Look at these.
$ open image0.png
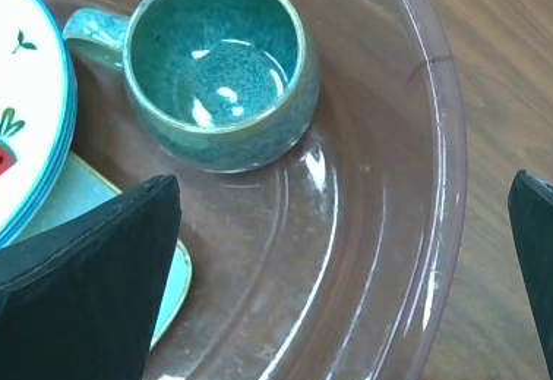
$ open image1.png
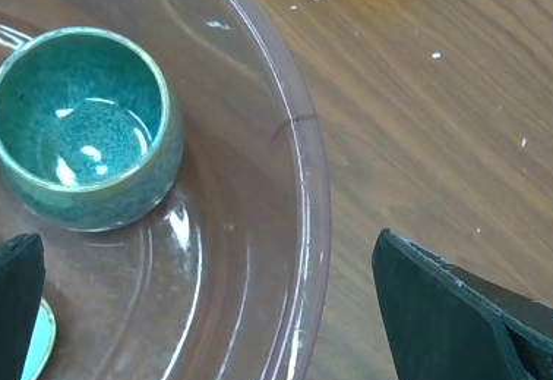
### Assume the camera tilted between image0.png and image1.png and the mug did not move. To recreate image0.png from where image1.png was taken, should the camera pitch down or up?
down

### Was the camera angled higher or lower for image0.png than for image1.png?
lower

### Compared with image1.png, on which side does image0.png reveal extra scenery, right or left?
left

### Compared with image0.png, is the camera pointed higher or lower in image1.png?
higher

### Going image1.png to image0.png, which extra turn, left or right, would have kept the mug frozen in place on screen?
right

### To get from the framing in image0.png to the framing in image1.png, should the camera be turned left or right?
right

